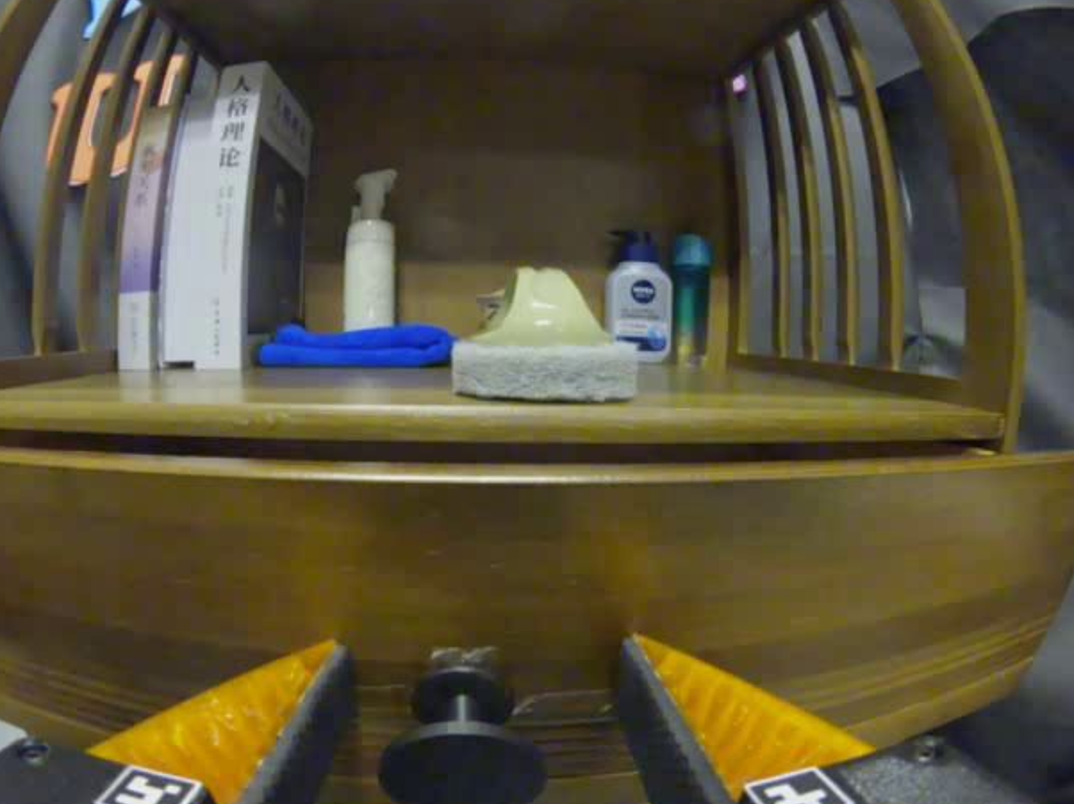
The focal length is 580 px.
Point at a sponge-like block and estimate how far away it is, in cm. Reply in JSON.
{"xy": [584, 375], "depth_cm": 20.2}
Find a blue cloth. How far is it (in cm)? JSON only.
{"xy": [409, 343], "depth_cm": 39.5}
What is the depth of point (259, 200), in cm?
37.2
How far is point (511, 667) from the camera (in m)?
0.149
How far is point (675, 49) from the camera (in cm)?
42.3
